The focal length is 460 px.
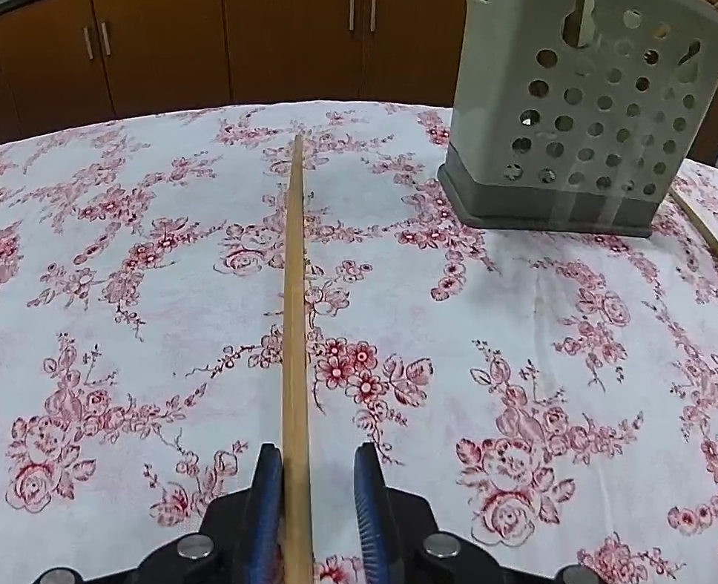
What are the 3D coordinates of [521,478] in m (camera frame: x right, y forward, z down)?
(0.050, 0.123, 0.054)

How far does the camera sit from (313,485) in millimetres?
119

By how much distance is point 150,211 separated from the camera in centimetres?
20.6

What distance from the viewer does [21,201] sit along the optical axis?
8.49 inches

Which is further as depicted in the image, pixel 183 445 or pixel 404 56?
pixel 404 56

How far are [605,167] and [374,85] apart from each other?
1200 millimetres

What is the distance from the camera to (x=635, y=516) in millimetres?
114

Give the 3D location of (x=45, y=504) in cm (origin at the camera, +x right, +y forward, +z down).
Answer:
(-9.3, 10.2, 6.2)

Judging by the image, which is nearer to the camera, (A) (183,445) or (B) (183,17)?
(A) (183,445)

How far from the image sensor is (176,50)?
1095mm

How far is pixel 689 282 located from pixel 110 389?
27.7 cm

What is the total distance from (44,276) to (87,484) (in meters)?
0.110

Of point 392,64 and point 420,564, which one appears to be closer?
point 420,564

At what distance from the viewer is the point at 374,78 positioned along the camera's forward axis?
124.2cm

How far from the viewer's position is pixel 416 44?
1173 millimetres

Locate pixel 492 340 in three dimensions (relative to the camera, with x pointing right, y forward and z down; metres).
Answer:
(0.049, 0.162, 0.017)

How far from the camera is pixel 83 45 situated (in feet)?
3.318

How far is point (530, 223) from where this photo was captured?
0.216m

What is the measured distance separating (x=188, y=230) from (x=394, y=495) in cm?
15.3

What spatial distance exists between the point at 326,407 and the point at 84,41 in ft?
4.568

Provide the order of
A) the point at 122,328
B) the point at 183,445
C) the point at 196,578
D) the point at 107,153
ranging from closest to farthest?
the point at 196,578 < the point at 183,445 < the point at 122,328 < the point at 107,153

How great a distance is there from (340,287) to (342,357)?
0.034m

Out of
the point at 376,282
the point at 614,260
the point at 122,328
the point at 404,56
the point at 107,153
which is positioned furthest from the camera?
the point at 404,56
